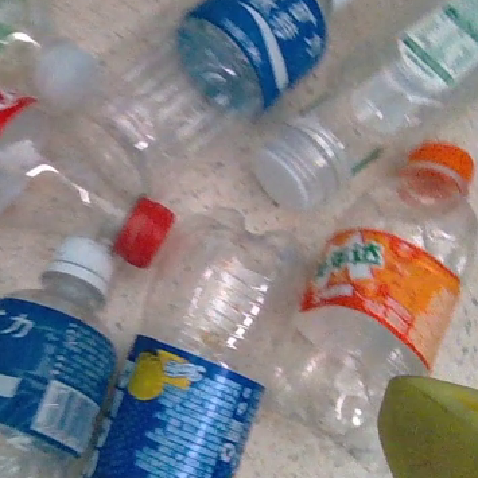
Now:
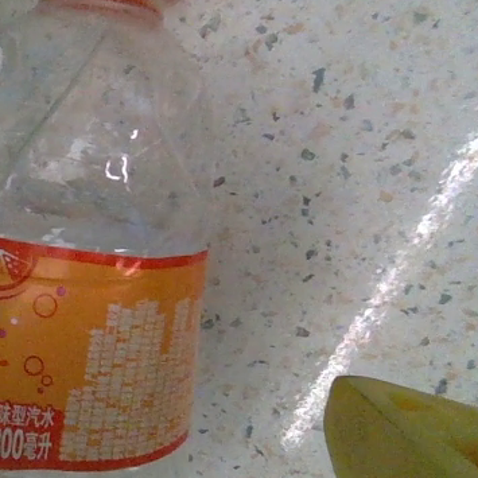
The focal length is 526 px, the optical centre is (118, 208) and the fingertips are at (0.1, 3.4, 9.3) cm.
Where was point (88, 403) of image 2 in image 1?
[423, 321]
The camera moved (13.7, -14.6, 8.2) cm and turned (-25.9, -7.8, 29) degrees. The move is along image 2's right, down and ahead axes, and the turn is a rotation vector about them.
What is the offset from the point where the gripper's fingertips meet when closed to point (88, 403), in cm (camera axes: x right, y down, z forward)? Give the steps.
Match in image 1: (423, 321)
Lens distortion: small
With the camera's turn undone = (423, 321) rotated by (25.9, 7.8, -29) degrees = (510, -128)
Shift in y = -128 − 403 = -531 px
Pixels from centre = -128 − 208 = -336 px
Depth = (focal length × move down − pixels from centre × move ahead) ÷ shift = (526 × (-14.6) − (-336) × 8.2) ÷ (-531) = (-7679.6 − (-2755.2)) ÷ (-531) = -4924.4 ÷ (-531) = 9.3 cm
Right of the camera = (x − centre x) × depth ÷ focal length = (88 − 118) × 9.3 ÷ 526 = -0.5 cm
Down from the camera = (y − centre y) × depth ÷ focal length = (403 − 208) × 9.3 ÷ 526 = 3.4 cm
From the fingertips = (right, down, depth) − fingertips = (-0.5, 3.4, 9.3) − (0.1, 3.4, 9.3) = (-0.6, 0.0, 0.0) cm
Between the fingers? yes
